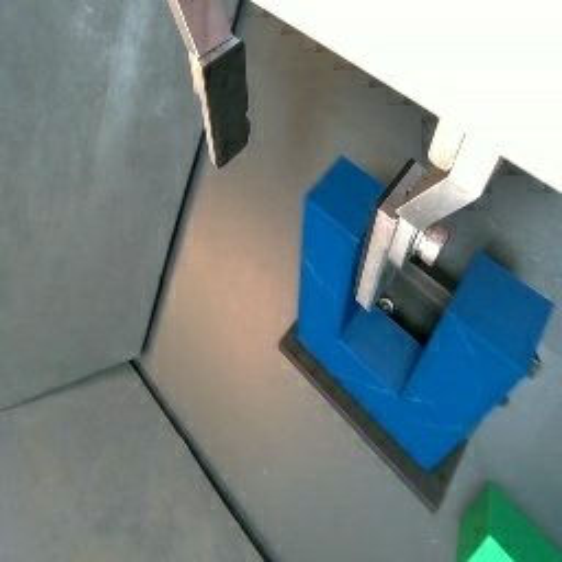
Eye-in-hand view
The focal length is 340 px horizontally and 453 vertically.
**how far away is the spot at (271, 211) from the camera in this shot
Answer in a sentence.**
It's about 0.278 m away.

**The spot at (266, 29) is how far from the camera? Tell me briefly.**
0.269 m, roughly.

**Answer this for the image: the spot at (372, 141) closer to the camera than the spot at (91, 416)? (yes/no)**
Yes

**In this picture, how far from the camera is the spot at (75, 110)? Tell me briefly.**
0.284 m, roughly.

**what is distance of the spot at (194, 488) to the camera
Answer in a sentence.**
That's 0.322 m.

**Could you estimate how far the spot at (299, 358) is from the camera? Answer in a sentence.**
The camera is 0.231 m from the spot at (299, 358).

